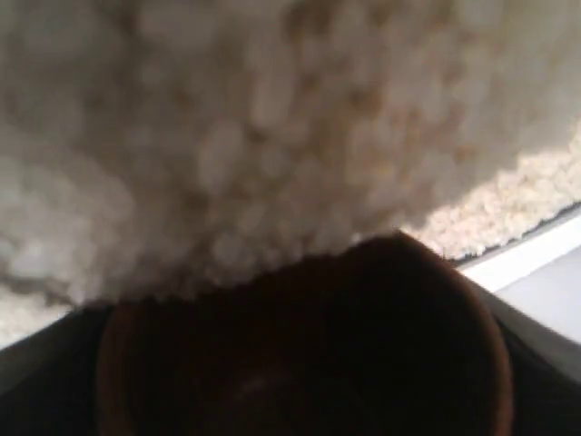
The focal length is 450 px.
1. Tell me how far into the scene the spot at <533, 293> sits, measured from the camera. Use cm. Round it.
44
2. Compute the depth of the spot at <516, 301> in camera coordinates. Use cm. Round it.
45
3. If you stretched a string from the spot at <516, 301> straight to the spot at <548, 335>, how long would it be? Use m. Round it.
0.41
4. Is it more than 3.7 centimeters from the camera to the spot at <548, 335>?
Yep
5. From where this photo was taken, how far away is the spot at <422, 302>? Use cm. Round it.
11
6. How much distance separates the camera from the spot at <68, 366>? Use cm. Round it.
8
